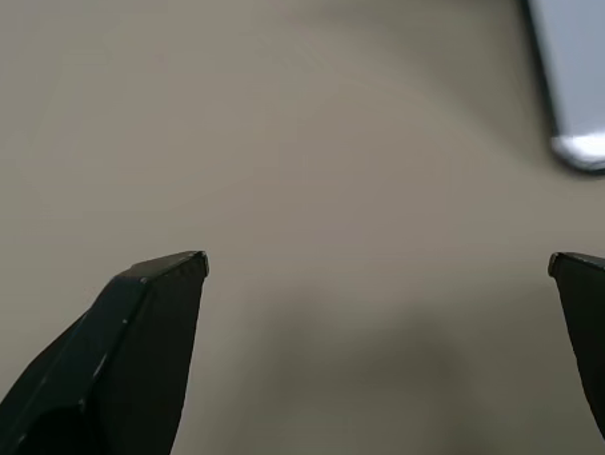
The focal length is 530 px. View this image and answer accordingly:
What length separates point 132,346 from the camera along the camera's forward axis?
0.223 ft

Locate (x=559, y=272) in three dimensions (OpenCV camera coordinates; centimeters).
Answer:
(4.9, 0.9, 9.7)

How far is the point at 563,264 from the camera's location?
0.096m

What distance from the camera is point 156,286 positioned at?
0.251ft

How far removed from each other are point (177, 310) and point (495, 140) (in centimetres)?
13.2

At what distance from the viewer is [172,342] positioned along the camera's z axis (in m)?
0.082

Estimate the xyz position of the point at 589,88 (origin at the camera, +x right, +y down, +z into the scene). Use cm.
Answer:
(9.0, -4.4, 15.7)

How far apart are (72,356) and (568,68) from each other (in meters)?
0.160

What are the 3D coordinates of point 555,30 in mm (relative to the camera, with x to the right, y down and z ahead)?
(81, -63, 161)

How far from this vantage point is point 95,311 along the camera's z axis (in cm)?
7.2

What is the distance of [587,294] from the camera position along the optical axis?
0.086 m

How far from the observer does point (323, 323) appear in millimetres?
116

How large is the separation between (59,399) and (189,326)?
0.109 ft

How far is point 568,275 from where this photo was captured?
94mm

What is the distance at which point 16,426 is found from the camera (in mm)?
58
